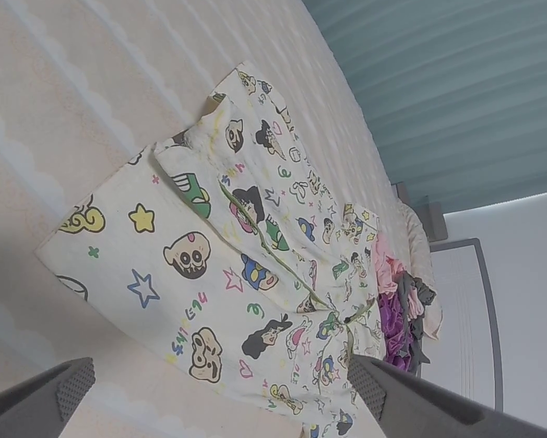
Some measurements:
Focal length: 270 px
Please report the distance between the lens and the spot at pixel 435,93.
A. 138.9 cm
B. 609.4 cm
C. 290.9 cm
A
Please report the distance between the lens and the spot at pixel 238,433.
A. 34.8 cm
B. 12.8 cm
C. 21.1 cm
C
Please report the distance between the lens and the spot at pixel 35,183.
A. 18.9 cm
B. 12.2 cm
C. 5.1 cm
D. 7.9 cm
B
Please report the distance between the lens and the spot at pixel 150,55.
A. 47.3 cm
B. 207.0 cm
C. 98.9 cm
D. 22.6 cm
D
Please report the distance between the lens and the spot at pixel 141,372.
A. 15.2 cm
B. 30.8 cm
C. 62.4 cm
A
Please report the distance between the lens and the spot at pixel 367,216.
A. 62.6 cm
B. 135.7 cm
A
